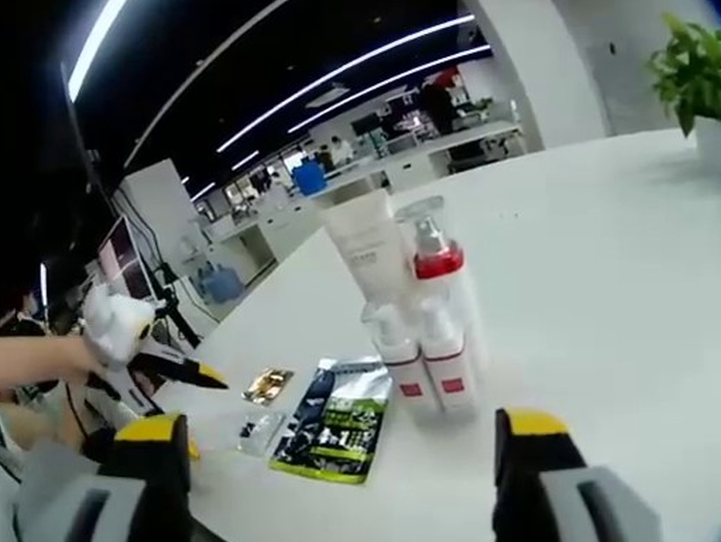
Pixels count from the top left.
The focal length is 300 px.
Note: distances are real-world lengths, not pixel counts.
[request] how far the spot at pixel (131, 172) from the spot at pixel (170, 230)
[reply] 4 ft
[request] What's the range from the camera to the spot at pixel (131, 172)?
[reply] 11 ft
[request] Depth-wise, the spot at pixel (170, 230) or the spot at pixel (134, 75): which comes first?
[reply] the spot at pixel (134, 75)
[request] What depth does the camera see the spot at pixel (429, 179) at?
[reply] 8 ft
[request] Between the spot at pixel (377, 537) and the spot at pixel (447, 473), which is at greater depth?
[reply] the spot at pixel (447, 473)
